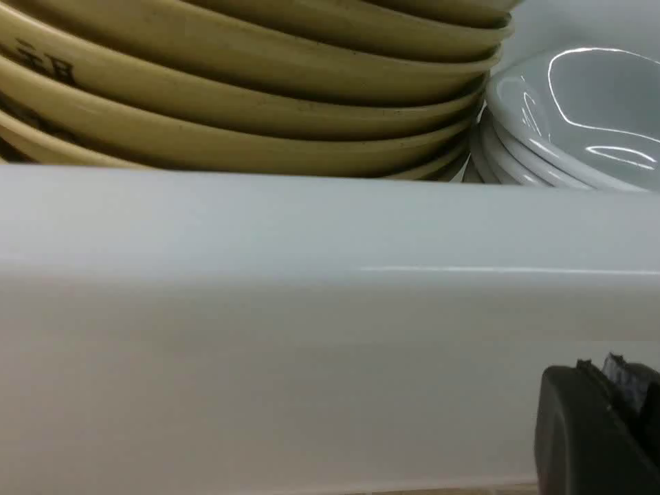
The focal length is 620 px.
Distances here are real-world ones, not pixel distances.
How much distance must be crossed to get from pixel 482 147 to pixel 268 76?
90 millimetres

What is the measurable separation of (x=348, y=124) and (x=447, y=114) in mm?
47

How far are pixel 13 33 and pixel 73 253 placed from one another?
11.0cm

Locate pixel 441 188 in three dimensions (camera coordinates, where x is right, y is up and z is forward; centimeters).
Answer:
(2.3, 1.2, 12.8)

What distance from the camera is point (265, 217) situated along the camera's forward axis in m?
0.117

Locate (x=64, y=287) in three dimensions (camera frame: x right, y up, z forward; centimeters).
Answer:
(-4.5, -0.7, 10.8)

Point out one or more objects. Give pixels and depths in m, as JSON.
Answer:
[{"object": "white box", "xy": [265, 288], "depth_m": 0.111}]

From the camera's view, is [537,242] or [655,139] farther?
[655,139]

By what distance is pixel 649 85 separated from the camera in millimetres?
259

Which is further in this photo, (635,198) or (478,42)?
(478,42)

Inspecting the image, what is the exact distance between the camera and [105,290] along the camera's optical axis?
0.356 ft

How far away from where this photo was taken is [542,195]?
13.0cm

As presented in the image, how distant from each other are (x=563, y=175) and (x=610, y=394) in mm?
111

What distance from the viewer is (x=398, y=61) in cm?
18.8

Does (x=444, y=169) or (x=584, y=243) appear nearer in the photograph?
(x=584, y=243)

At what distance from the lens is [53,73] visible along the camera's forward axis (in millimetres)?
188

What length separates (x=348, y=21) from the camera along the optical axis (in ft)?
0.573

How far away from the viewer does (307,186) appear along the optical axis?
124 mm
